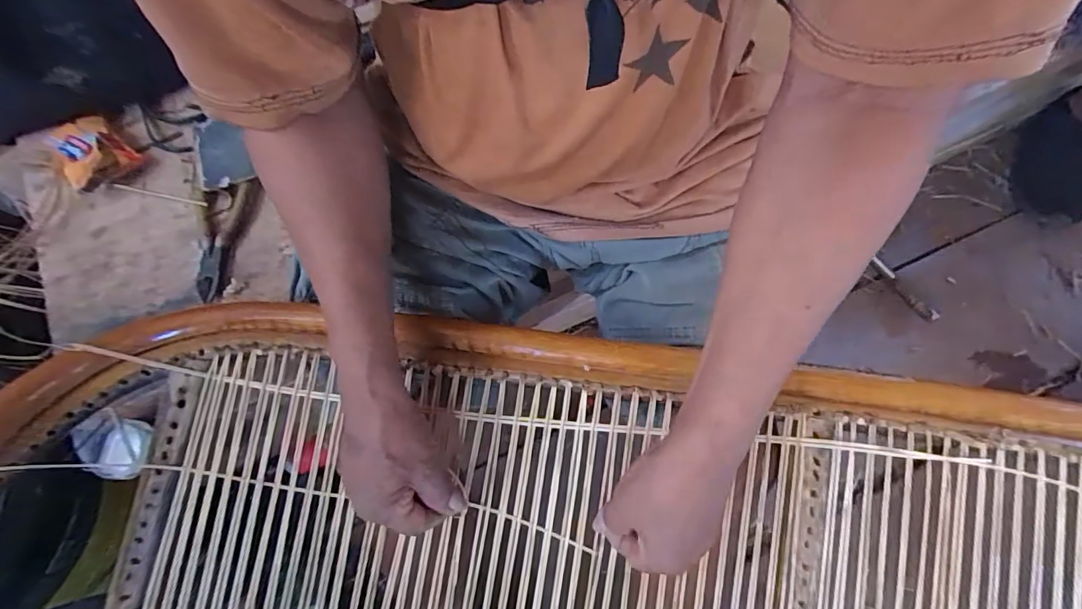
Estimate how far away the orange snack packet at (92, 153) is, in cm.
53.8
